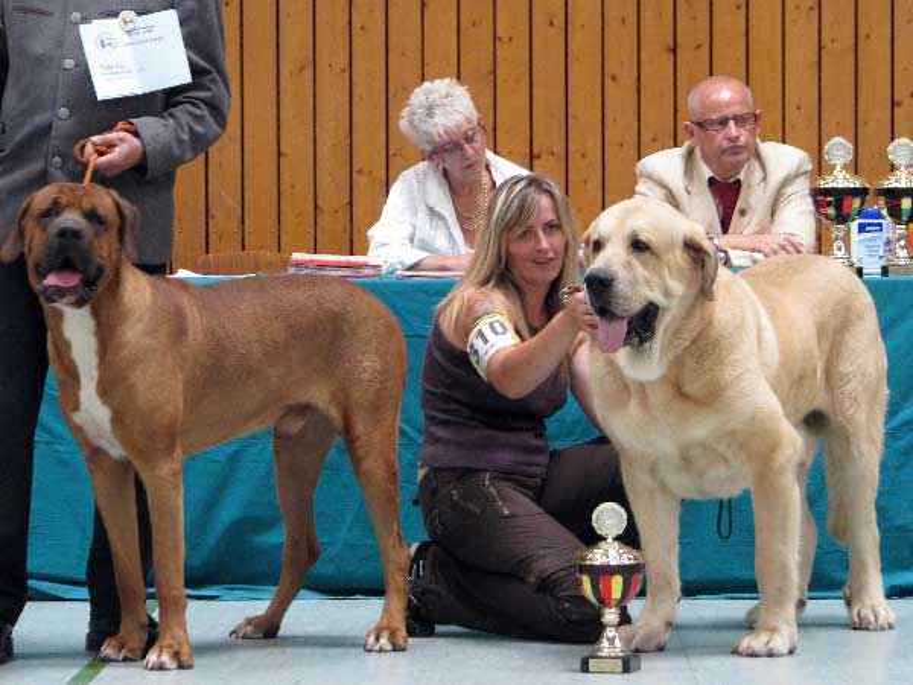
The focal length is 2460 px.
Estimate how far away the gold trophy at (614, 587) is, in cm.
524.5
